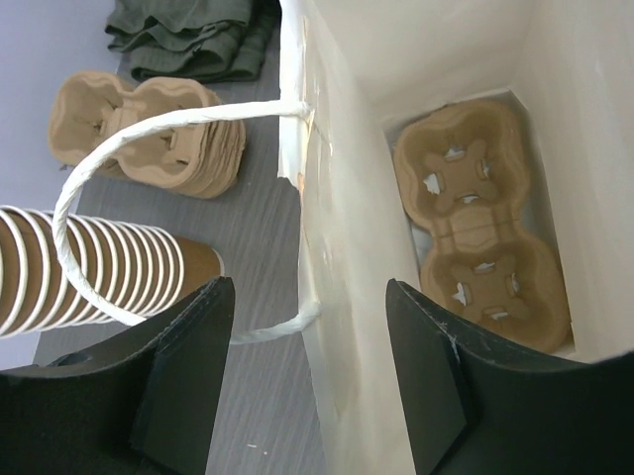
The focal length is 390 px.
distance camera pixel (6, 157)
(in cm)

45.5 cm

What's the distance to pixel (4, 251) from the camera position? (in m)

0.223 m

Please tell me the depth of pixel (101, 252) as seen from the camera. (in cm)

28.5 cm

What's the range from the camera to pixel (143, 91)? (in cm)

38.4 cm

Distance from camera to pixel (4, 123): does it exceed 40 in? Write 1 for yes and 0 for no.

0

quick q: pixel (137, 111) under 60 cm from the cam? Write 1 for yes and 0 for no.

1

